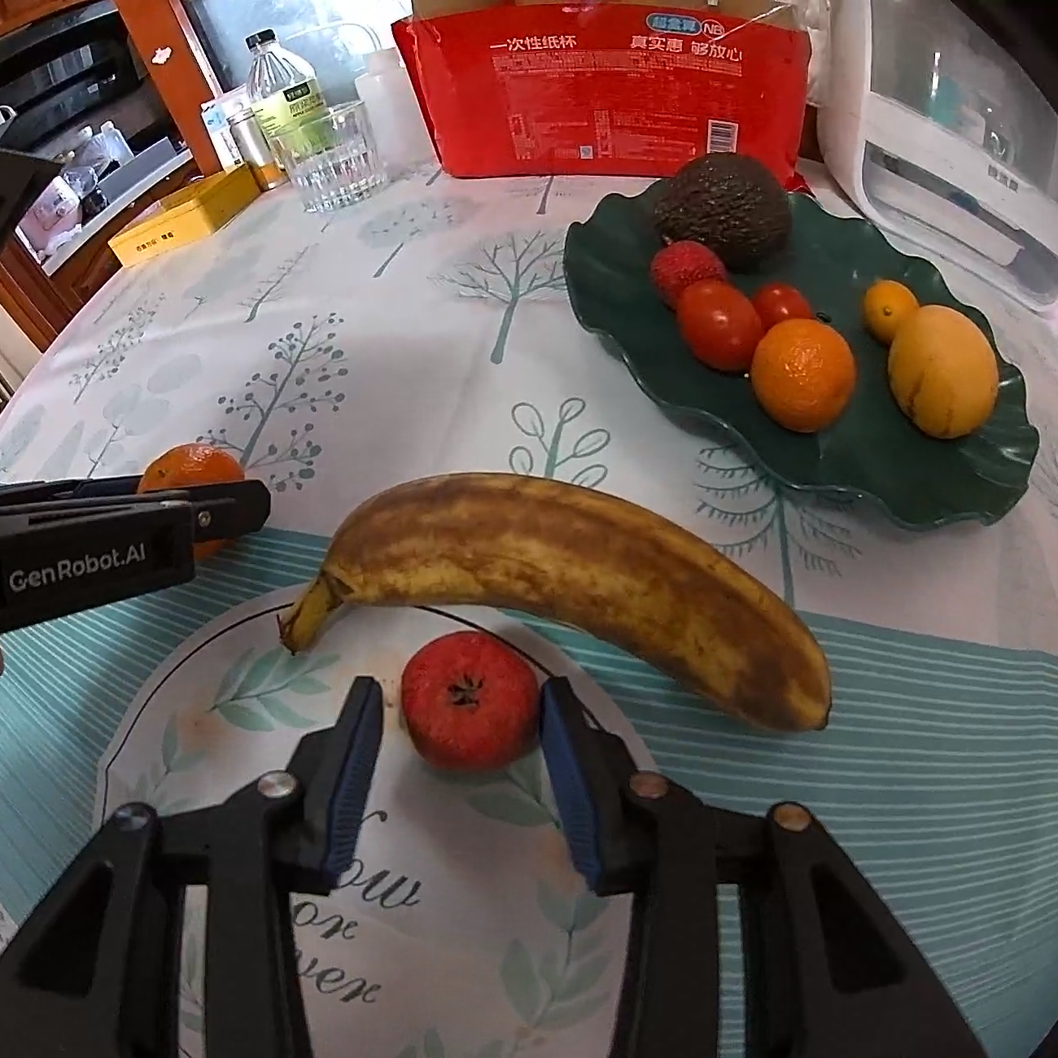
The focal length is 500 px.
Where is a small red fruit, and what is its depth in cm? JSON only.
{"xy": [469, 710], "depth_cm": 10.8}
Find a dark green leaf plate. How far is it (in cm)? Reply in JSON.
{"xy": [865, 472], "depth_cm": 12.3}
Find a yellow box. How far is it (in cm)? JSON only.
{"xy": [182, 216], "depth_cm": 36.9}
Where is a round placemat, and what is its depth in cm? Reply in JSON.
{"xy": [198, 732], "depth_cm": 14.6}
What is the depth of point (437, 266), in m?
0.241
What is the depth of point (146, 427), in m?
0.235
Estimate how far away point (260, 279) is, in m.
0.286
